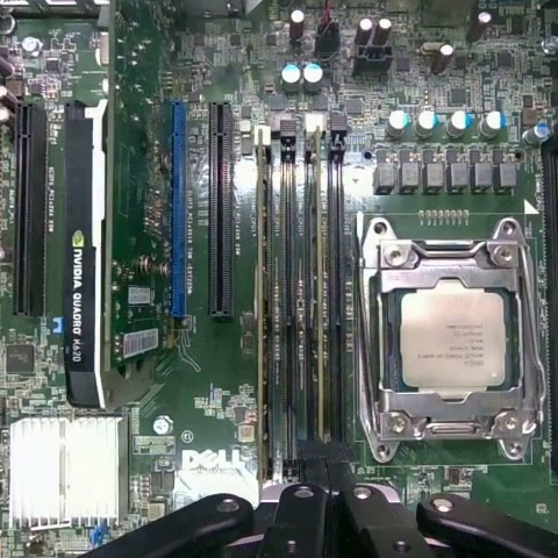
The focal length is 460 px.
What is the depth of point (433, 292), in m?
0.19
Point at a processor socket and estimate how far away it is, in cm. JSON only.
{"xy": [455, 337], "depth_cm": 18.9}
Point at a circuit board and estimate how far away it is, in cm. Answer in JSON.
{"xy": [157, 348], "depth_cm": 16.8}
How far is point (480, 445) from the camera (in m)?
0.19
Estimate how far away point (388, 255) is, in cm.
19.2
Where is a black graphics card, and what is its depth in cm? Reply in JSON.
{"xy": [85, 255], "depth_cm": 12.8}
